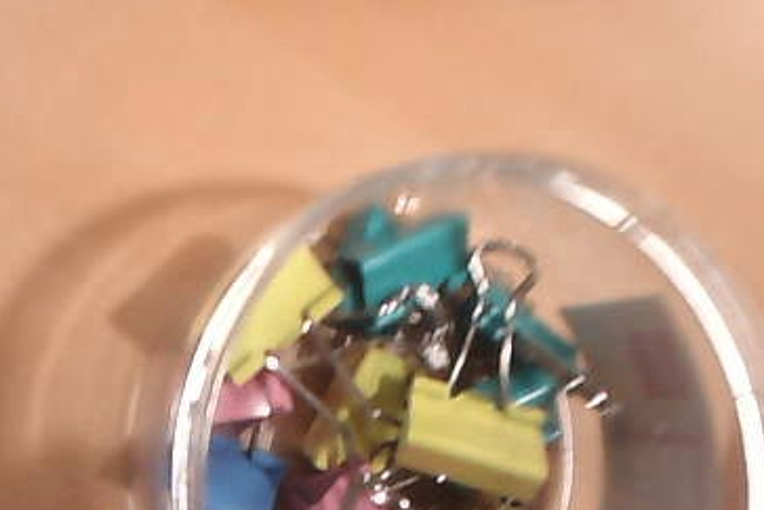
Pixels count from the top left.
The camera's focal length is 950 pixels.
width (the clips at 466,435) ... 0.6 inches
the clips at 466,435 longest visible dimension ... 1.1 inches
